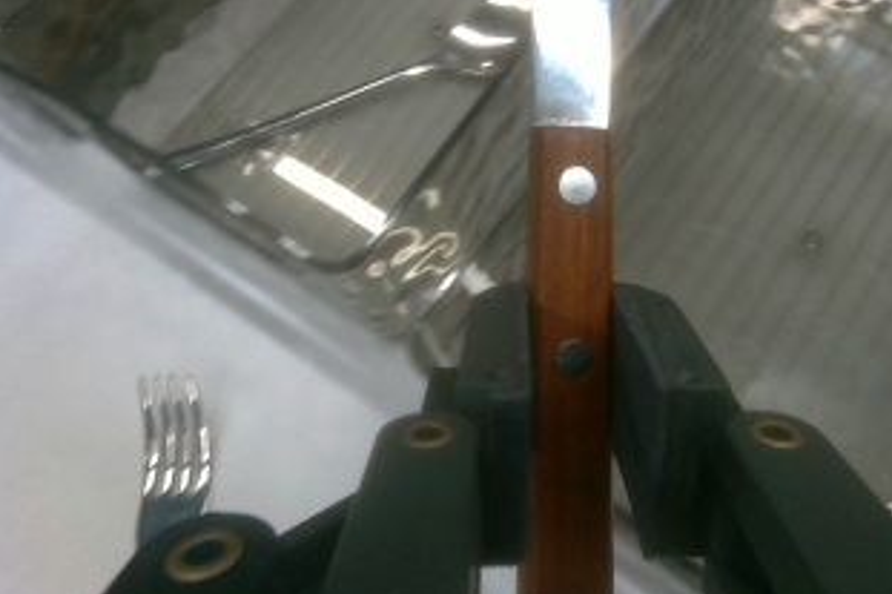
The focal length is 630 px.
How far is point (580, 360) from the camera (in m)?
0.090
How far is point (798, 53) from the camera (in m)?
0.267
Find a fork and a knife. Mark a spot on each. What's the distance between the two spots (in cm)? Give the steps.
Fork: at (176, 469), depth ~ 22.2 cm
Knife: at (566, 569), depth ~ 8.4 cm
Gap across the image ~ 13.1 cm
Depth gap = 22.2 - 8.4 = 13.8 cm
Total distance = sqrt(gap across the image**2 + depth gap**2) = sqrt(13.1**2 + 13.8**2) = 19.0 cm
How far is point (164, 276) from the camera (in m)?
0.250
